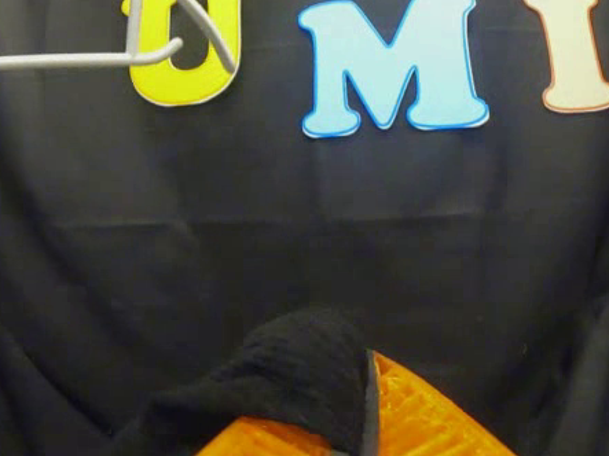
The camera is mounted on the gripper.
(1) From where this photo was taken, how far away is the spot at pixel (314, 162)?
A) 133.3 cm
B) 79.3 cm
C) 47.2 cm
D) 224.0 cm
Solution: B)
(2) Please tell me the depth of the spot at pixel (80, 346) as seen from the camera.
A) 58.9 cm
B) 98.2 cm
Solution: B)
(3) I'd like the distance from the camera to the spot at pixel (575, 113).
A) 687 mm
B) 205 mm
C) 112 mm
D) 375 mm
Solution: A)
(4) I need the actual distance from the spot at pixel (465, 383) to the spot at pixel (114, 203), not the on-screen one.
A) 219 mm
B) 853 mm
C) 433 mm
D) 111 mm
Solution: B)
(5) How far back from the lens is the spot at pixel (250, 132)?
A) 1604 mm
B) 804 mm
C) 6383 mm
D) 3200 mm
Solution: B)
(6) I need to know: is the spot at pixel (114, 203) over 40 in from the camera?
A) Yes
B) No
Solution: B)
